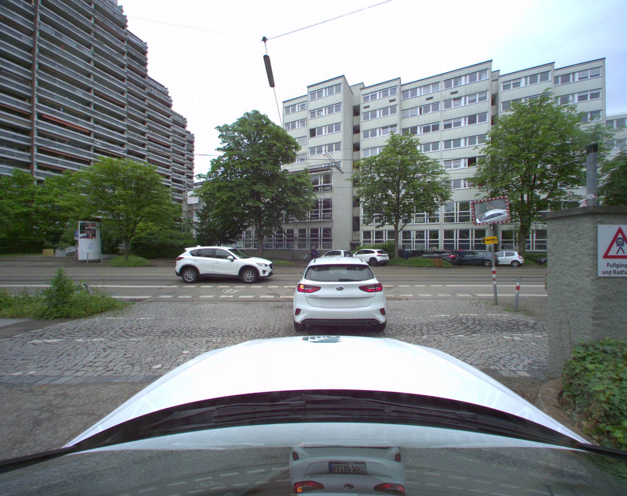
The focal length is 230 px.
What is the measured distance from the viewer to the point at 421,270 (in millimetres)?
16526

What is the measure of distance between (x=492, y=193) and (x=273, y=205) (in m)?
26.2

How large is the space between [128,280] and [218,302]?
724 centimetres

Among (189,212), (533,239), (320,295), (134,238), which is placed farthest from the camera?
(189,212)

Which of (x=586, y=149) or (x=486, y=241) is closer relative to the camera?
(x=586, y=149)

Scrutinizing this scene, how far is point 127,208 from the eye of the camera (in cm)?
2097

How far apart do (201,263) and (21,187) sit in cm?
4286

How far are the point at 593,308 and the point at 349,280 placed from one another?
7335 mm

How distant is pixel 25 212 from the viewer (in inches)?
1242

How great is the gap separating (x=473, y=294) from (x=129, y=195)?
2615 centimetres

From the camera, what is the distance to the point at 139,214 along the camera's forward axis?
2226 centimetres

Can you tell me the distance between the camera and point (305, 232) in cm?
3426

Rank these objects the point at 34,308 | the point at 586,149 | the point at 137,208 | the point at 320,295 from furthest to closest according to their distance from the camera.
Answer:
the point at 137,208 → the point at 34,308 → the point at 320,295 → the point at 586,149

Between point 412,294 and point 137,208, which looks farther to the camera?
point 137,208

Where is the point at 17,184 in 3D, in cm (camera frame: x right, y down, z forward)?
(-4099, -830, 3202)

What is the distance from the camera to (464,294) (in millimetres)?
8502

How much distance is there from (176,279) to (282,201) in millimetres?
12848

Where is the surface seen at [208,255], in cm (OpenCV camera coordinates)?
(-543, 44, 1166)

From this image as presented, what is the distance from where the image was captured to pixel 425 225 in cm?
3329

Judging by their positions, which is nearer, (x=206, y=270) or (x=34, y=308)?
(x=34, y=308)

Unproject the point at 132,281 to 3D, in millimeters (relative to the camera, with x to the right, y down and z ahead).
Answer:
(-8749, 1606, 11095)

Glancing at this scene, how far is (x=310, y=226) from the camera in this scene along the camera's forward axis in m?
31.2

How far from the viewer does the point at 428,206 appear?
20.5 meters
